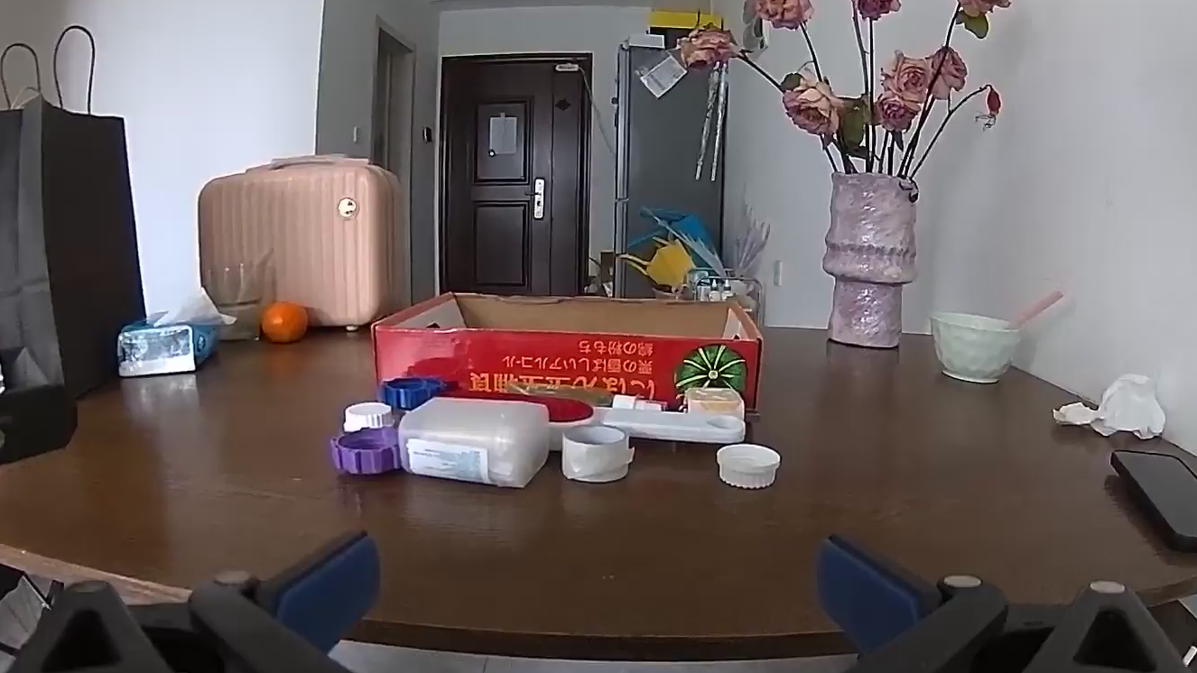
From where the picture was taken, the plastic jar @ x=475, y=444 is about 40.7 centimetres away.
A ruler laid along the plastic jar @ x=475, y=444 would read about 9.7 centimetres.
